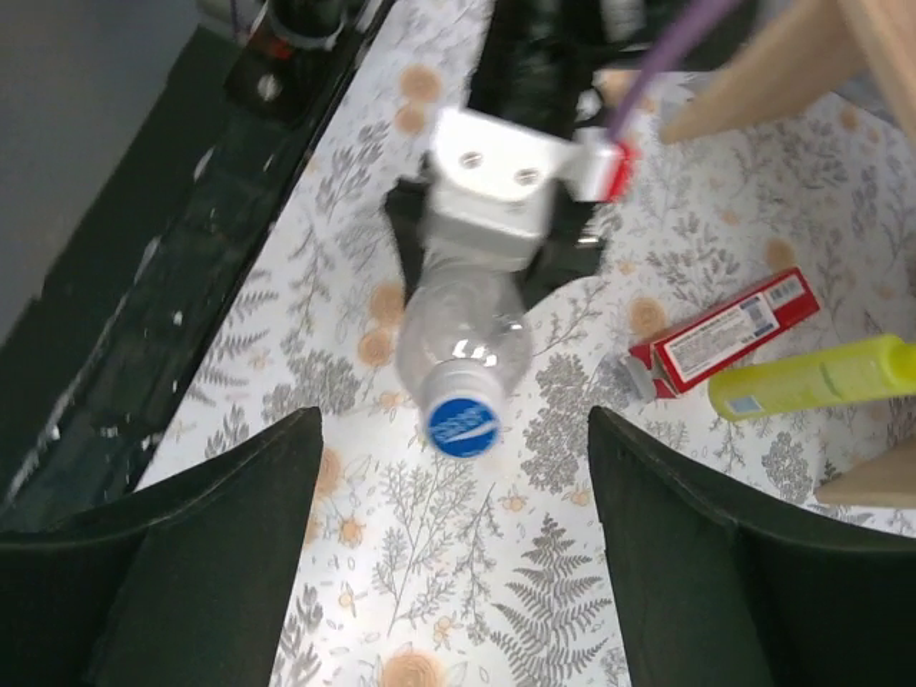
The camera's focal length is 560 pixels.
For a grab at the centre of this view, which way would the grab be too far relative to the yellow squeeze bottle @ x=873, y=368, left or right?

Left.

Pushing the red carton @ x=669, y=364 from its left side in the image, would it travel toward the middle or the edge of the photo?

The edge.

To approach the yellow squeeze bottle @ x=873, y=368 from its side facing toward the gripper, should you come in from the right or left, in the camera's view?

Left.

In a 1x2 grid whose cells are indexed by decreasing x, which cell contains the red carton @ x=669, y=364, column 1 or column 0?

Column 0.

